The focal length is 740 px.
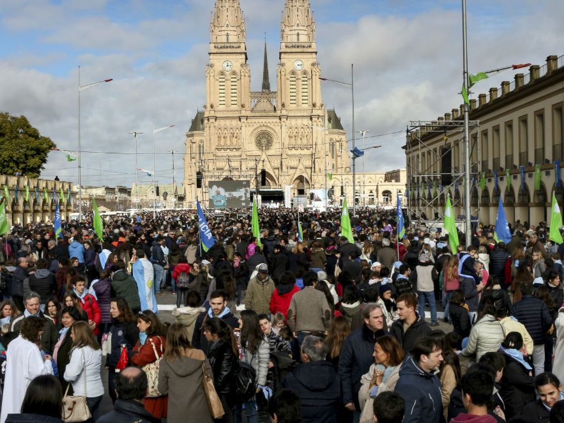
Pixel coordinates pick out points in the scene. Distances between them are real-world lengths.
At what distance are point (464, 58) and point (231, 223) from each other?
1965 centimetres

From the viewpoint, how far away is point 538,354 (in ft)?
29.0

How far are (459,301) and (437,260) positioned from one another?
5550 millimetres

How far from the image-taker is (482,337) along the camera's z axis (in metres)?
7.02

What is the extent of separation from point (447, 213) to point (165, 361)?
462 inches

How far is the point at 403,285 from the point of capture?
9.53 m

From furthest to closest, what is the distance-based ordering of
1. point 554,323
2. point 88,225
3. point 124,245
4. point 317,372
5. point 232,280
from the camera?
point 88,225, point 124,245, point 232,280, point 554,323, point 317,372

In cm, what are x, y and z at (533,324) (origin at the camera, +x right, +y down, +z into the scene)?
(297, 133, 864)

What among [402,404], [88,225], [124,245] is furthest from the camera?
[88,225]

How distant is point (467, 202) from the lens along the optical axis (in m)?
19.6

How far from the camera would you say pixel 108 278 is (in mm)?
11391

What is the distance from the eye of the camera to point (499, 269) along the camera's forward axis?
14913 millimetres

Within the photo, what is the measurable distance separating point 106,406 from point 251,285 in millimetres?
2936

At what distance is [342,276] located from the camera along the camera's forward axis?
12295 millimetres

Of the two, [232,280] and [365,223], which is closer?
[232,280]

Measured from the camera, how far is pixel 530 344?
7470 mm

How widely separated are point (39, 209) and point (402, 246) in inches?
1916

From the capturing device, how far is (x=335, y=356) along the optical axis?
23.0ft

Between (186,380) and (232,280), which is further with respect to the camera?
(232,280)

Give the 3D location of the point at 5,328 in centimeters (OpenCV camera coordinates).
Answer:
(-319, 136, 870)

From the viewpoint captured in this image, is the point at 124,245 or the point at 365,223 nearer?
the point at 124,245

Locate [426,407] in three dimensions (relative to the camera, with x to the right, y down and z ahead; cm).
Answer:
(105, 143, 536)

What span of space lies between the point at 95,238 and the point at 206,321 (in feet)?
55.2
